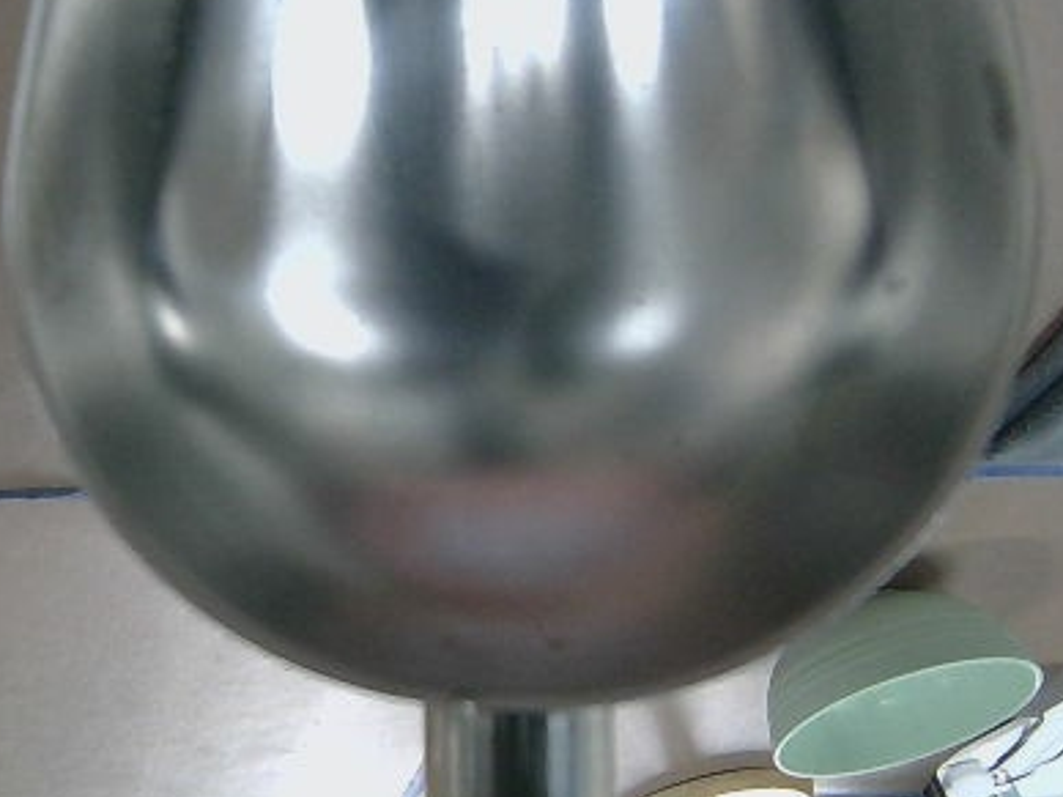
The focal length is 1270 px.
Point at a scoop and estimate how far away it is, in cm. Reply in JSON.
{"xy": [519, 220], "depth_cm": 9.1}
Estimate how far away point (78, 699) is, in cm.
56.8
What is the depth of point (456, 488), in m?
0.094
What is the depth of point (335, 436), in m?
0.095
